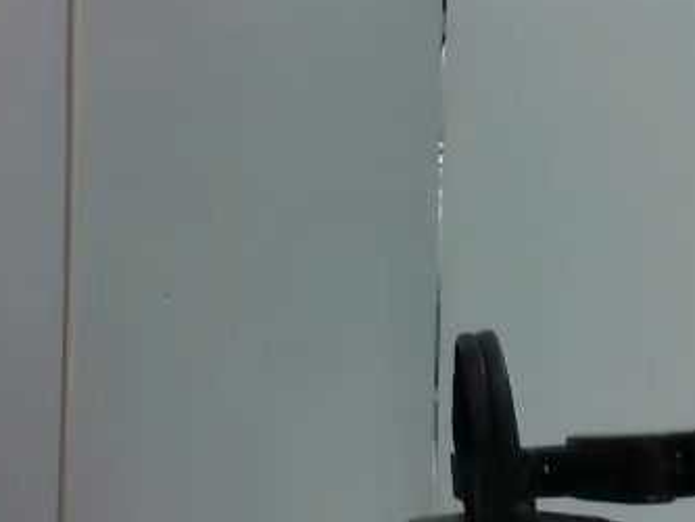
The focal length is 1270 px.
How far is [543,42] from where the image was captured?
936 mm

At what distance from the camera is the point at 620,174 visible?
90.7cm

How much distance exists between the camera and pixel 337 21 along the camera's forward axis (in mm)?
841

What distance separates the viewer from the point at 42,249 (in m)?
0.621

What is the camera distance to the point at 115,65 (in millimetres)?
661

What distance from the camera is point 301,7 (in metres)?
0.805

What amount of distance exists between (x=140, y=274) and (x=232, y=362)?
9.9cm

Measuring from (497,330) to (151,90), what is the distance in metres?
0.373

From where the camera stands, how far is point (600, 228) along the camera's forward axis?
3.002ft

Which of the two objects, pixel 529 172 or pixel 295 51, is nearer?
pixel 295 51

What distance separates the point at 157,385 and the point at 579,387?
352mm

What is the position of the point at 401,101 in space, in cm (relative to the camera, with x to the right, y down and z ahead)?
(3.9, -11.5, 91.6)

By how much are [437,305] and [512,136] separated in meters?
0.139

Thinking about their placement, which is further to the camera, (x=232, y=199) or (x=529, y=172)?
(x=529, y=172)

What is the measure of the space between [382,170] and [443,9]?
6.05 inches

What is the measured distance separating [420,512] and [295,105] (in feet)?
1.094

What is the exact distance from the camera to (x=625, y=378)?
2.968 feet

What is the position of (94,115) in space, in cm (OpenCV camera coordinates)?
(-13.0, -7.5, 65.0)

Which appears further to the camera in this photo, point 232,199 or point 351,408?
point 351,408

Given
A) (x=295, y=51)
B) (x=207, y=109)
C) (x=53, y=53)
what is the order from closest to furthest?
(x=53, y=53), (x=207, y=109), (x=295, y=51)

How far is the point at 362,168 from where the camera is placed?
874 mm

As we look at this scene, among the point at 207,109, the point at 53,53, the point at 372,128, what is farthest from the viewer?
the point at 372,128

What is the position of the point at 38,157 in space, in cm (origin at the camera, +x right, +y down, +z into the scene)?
(-15.1, -5.1, 61.6)
